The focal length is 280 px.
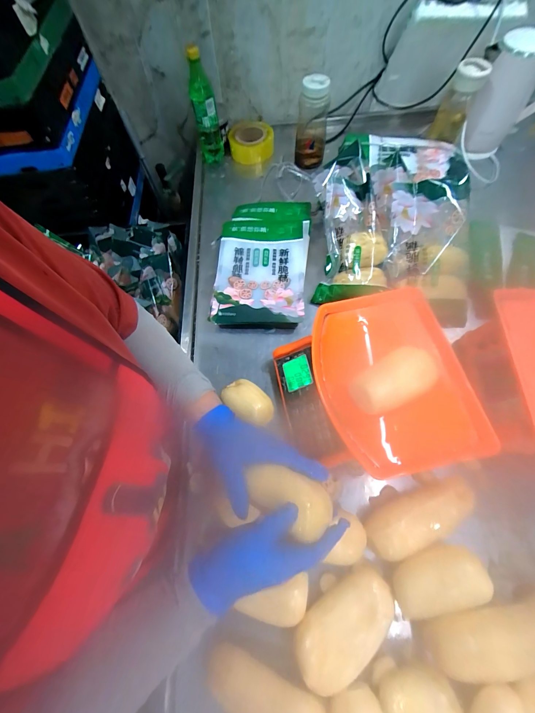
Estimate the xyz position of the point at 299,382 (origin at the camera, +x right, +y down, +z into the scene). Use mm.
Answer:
(59, 48, 519)

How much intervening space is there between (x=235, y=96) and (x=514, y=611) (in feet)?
4.21

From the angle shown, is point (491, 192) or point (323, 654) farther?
point (491, 192)

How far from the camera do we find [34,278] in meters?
0.22

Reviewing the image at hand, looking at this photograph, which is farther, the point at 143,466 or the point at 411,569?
the point at 411,569

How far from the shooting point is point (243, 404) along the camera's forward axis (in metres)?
0.51

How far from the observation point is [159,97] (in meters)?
0.80

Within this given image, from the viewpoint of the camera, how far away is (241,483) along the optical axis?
0.33 metres

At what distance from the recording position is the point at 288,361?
0.54 meters

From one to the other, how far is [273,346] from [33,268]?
42.7cm

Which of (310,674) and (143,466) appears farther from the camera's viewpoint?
(310,674)

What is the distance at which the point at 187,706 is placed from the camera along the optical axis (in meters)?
0.41

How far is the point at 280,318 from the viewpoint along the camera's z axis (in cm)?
59.4

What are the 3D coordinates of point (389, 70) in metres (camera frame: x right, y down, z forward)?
(0.338, -0.794, 0.775)

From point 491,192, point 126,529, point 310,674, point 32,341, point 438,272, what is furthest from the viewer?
point 491,192

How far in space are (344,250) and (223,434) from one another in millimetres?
446

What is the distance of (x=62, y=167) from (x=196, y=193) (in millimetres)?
289

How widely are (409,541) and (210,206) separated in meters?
0.95

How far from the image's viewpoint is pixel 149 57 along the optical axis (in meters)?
0.72

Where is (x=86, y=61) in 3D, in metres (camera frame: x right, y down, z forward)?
(-0.434, -0.707, 0.668)

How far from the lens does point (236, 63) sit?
73.8cm

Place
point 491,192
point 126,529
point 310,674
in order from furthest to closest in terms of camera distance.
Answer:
1. point 491,192
2. point 310,674
3. point 126,529

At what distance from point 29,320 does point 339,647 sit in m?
0.53
